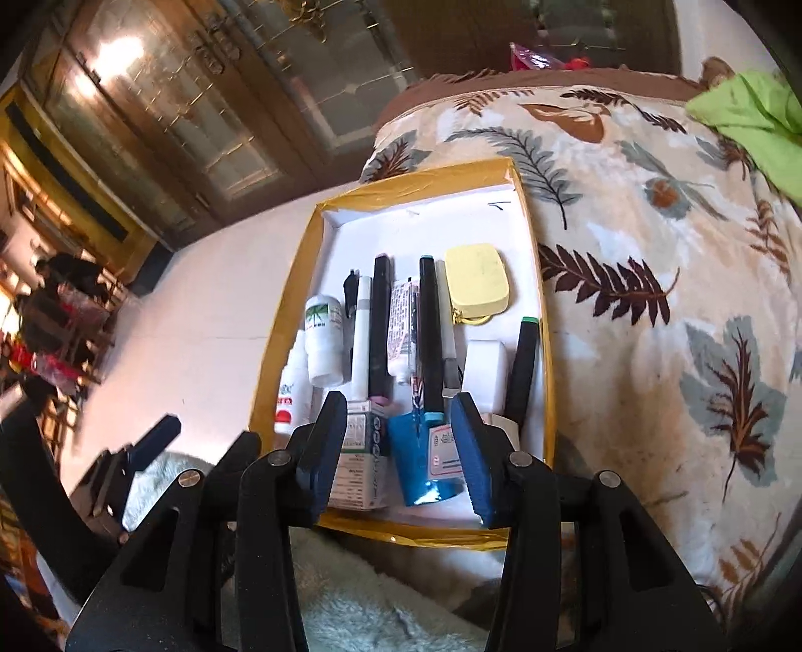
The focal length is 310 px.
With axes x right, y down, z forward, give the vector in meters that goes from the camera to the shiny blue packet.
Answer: (0.010, 0.081, 0.192)
